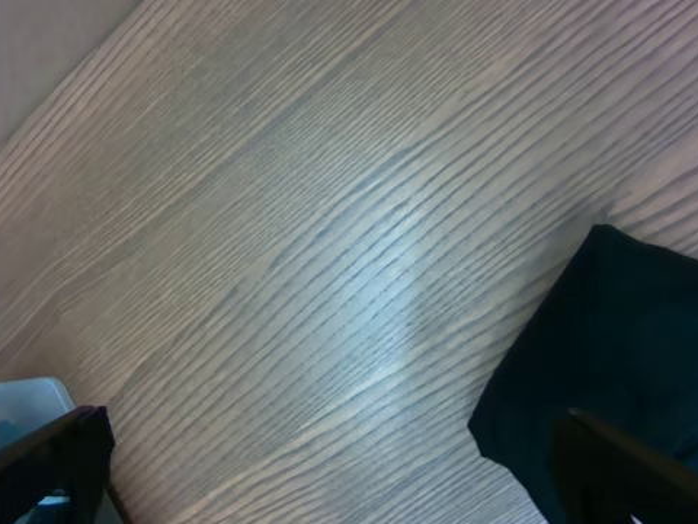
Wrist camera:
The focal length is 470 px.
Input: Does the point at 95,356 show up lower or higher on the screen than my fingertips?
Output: higher
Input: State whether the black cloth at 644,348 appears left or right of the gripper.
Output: right
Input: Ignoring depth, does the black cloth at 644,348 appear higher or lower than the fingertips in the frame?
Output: higher
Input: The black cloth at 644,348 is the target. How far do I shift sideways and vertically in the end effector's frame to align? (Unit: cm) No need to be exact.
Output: 19 to the right, 9 down
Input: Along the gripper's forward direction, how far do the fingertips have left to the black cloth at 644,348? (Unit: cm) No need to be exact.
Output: 16
